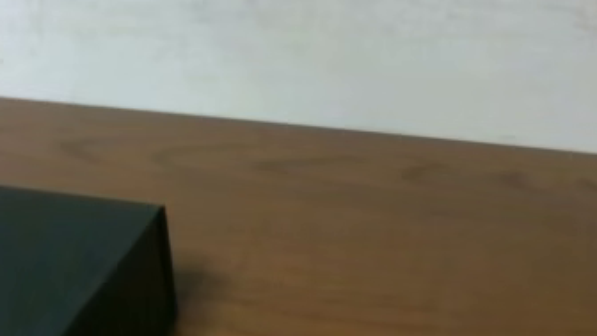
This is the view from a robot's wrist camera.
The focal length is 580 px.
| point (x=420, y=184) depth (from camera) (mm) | 515 |
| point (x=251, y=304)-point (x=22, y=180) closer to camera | point (x=251, y=304) |
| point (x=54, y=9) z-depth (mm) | 626 |
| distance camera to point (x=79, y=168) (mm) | 534 |
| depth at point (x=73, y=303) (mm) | 251 |
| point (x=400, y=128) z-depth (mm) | 609 |
